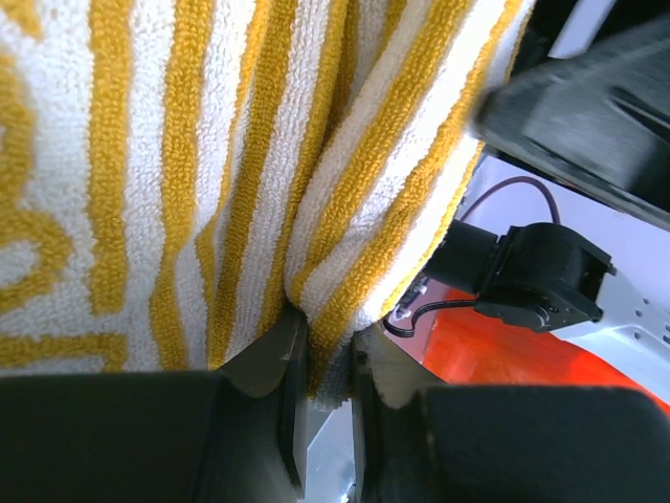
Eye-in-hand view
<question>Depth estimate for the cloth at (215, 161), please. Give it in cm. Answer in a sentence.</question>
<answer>It's about 9.5 cm away.</answer>
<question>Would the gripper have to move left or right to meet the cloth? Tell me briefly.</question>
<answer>Hmm, left.</answer>
